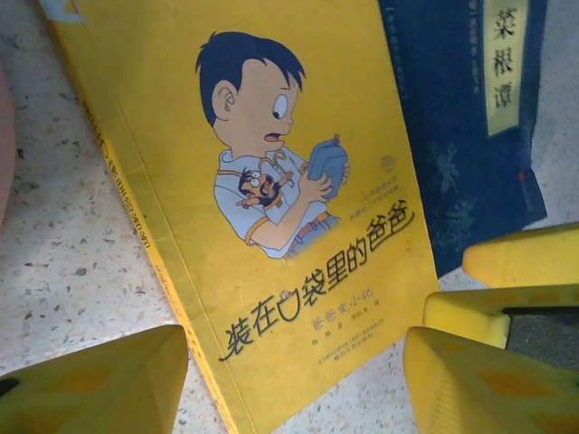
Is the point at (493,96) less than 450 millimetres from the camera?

yes

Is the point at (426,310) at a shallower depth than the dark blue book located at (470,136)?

yes

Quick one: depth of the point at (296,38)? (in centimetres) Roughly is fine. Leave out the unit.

16

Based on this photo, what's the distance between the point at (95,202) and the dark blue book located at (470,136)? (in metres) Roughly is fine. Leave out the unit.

0.22

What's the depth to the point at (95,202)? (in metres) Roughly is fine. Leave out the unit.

0.14

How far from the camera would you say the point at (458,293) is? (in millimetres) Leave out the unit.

126

